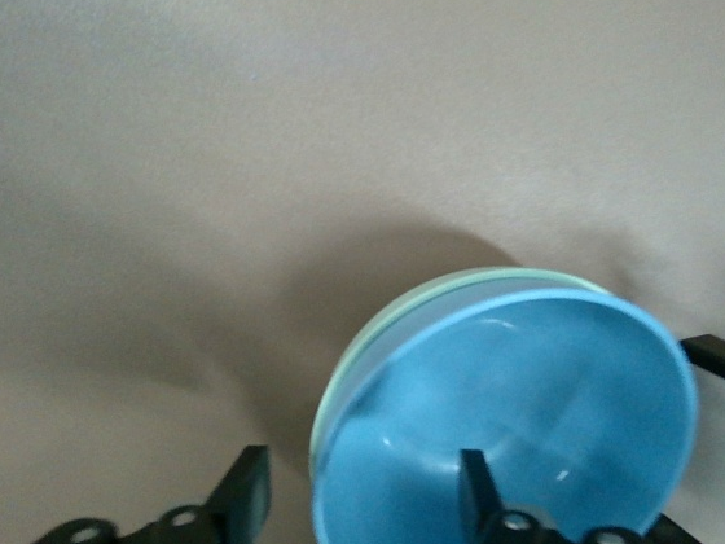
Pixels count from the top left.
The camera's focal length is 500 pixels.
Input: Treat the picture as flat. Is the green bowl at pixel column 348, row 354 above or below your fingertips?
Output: above
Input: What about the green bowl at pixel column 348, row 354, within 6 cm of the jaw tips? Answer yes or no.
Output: yes
